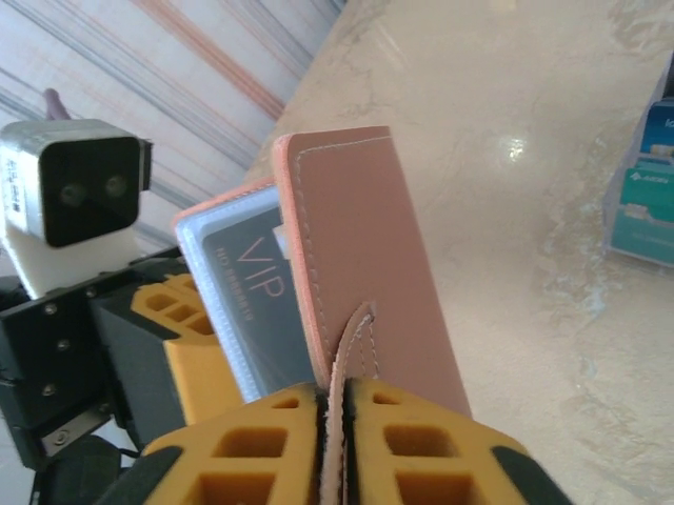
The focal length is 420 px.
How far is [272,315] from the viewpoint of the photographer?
117 millimetres

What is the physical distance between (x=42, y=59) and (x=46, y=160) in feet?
1.742

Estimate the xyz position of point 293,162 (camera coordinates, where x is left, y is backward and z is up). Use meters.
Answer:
(0.009, -0.087, 0.018)

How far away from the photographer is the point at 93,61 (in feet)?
1.851

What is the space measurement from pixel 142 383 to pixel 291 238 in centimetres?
10.3

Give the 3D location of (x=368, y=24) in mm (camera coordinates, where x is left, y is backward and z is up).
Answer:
(-51, -628, 343)

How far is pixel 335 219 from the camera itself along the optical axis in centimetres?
9.9

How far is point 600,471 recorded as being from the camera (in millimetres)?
238

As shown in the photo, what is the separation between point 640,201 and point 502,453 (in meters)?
0.254

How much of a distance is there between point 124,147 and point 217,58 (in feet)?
1.884

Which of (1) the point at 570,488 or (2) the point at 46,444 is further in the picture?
(1) the point at 570,488

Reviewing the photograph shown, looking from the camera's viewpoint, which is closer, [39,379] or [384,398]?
[384,398]

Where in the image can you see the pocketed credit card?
(253, 305)

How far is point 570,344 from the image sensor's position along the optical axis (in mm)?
275

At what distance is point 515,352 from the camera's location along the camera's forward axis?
29.6 cm

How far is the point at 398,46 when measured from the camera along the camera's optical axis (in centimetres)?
55.1

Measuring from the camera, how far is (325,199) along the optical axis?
97mm

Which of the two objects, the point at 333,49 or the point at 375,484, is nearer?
the point at 375,484
